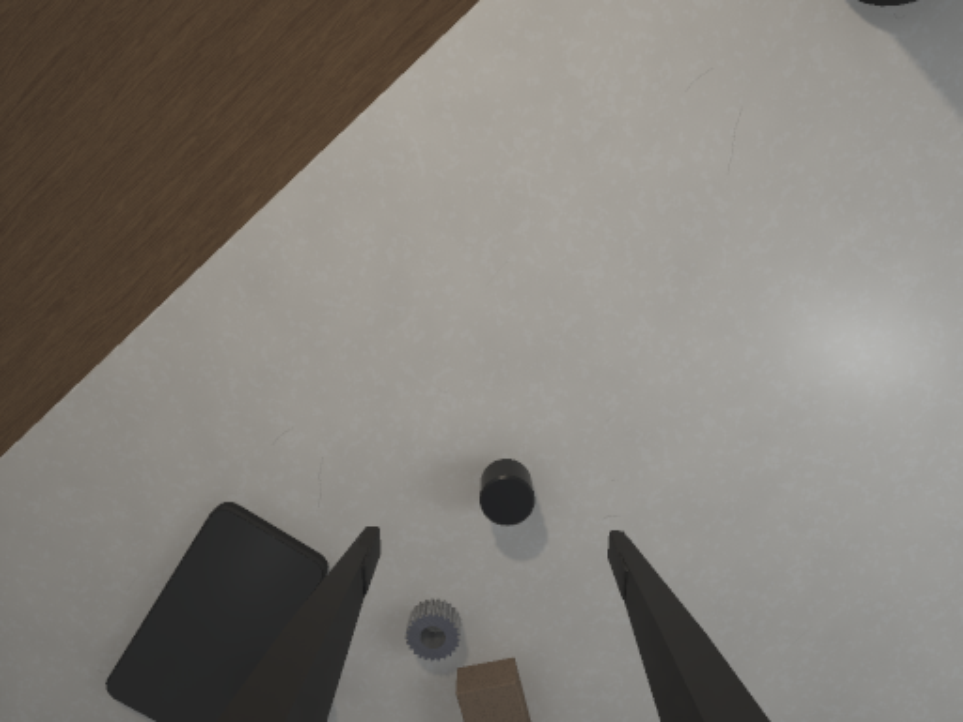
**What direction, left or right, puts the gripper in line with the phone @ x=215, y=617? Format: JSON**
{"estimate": "left"}

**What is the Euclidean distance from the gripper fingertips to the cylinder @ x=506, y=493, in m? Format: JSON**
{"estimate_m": 0.109}

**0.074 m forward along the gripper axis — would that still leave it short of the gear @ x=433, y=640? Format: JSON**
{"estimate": true}

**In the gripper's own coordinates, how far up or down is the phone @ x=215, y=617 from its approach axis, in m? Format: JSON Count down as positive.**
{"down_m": 0.128}

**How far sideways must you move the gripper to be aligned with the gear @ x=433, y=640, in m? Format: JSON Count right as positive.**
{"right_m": -0.036}

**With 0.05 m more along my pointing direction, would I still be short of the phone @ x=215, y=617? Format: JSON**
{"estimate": true}

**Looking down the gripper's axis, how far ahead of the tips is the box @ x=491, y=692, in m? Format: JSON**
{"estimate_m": 0.103}

